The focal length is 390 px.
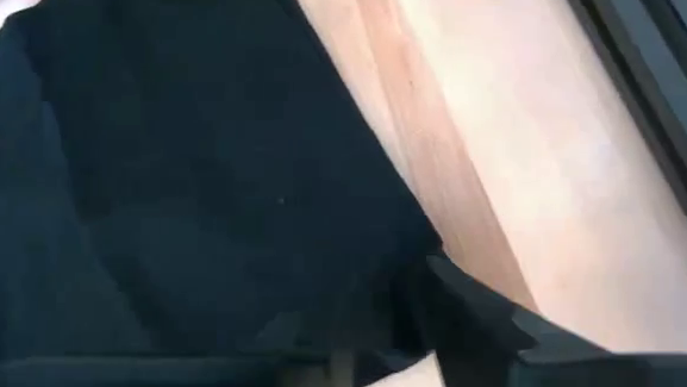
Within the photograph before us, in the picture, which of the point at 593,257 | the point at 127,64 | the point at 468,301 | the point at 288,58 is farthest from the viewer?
the point at 127,64

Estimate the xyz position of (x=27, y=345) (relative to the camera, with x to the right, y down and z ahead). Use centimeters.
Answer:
(-14.6, 7.1, 17.8)

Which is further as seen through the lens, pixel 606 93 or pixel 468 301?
pixel 606 93

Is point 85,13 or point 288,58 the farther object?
point 85,13

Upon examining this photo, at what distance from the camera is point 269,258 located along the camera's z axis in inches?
5.81

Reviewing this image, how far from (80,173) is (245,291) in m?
0.101

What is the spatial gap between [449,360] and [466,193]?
6.7cm

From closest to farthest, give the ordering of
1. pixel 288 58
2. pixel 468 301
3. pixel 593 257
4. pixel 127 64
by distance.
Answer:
pixel 468 301
pixel 593 257
pixel 288 58
pixel 127 64

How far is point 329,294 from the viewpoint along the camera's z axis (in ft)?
0.255

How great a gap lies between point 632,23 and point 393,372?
0.452 ft

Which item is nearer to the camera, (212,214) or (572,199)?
(572,199)

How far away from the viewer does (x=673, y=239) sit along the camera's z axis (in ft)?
0.381

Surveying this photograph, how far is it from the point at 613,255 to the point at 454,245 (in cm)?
5.0

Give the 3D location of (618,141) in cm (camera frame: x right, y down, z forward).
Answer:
(9.0, -1.7, 12.4)

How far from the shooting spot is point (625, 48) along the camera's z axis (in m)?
0.121

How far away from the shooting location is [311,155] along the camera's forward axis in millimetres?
148

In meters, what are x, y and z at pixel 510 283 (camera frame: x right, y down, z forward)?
(0.056, 0.031, 0.128)

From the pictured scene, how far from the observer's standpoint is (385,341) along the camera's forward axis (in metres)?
0.131

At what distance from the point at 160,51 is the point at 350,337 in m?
0.146

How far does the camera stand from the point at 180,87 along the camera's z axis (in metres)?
0.168

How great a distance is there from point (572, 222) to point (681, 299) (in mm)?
38

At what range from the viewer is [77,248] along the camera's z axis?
0.576ft

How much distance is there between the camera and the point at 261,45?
160mm
